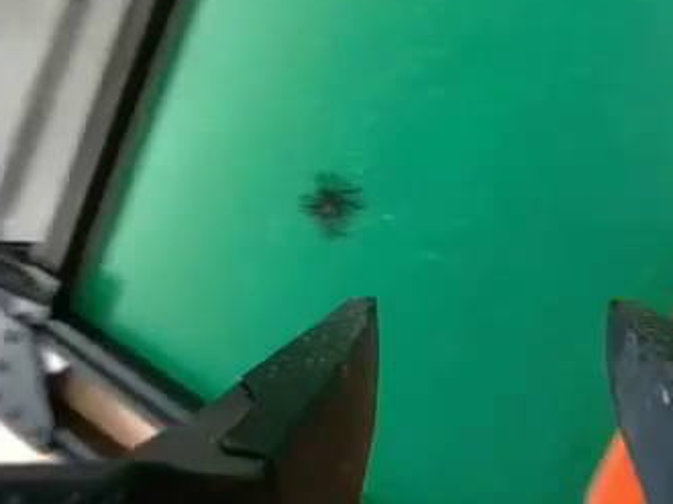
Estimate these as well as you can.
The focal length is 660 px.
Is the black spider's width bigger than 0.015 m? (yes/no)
Yes
